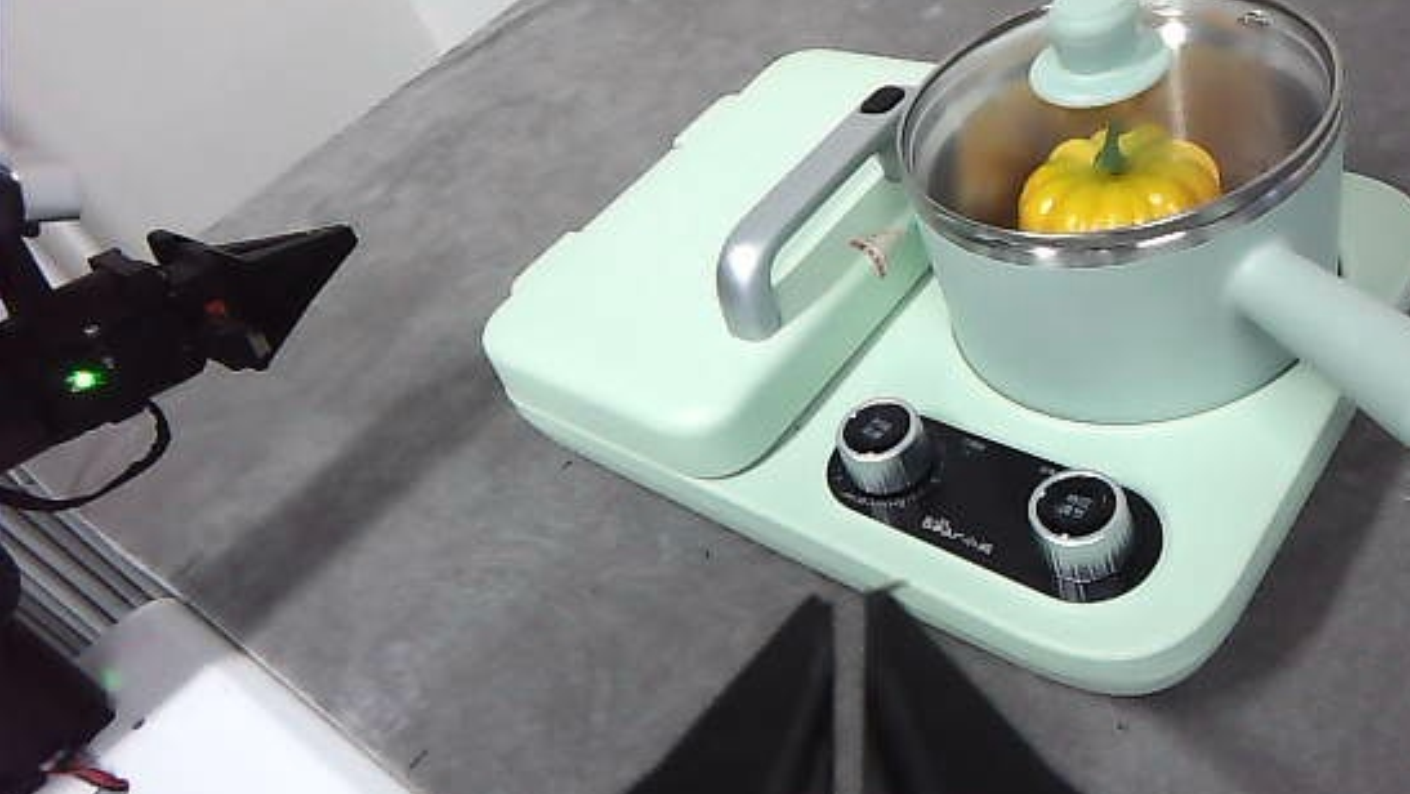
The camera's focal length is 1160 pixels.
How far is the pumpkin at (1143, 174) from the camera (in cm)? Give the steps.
Physical size: about 7.6 cm
Edges: (1021, 187), (1218, 167)
Size in pixels = sqrt((1218 - 1021)^2 + (187 - 167)^2) = 198 px
Distance = focal length * physical size / size in pixels = 1160 * 7.6 / 198 = 44.5 cm
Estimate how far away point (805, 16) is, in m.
0.853
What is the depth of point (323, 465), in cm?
64.2
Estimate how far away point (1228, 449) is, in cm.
40.6
